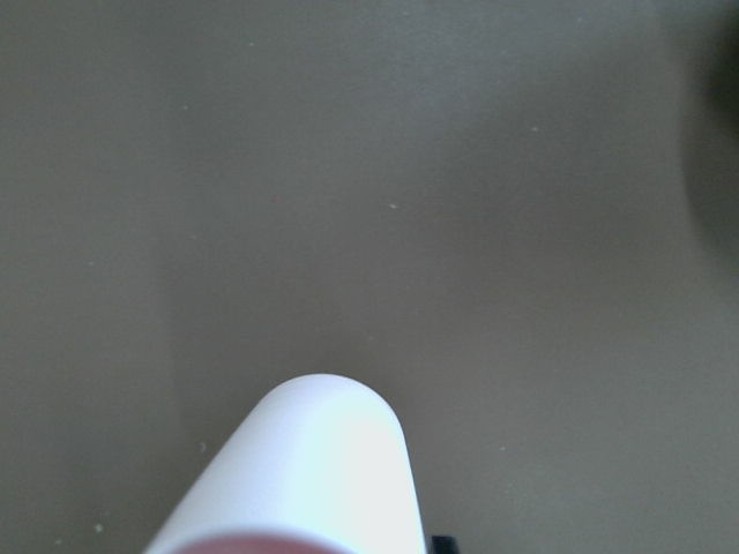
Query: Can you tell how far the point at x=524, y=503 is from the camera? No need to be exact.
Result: About 20 cm
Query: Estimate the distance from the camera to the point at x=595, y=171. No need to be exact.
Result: About 20 cm
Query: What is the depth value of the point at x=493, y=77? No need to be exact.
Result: About 20 cm
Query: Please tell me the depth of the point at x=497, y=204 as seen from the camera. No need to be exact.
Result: About 20 cm
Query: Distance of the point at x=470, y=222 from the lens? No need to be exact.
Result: About 20 cm
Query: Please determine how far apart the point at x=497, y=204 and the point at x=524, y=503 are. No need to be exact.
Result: About 11 cm
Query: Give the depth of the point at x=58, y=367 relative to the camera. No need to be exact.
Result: About 21 cm
